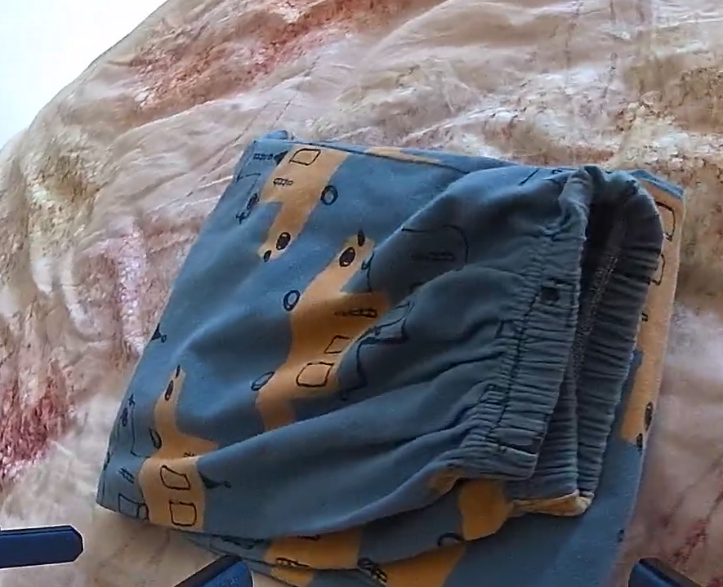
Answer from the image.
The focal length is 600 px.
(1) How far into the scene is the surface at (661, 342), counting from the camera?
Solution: 16.9 cm
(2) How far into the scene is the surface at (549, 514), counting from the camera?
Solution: 16.7 cm
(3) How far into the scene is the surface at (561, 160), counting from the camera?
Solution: 24.4 cm
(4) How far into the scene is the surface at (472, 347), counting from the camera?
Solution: 18.0 cm
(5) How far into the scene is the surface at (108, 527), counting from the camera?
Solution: 28.5 cm
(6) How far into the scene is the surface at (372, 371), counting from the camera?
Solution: 20.0 cm
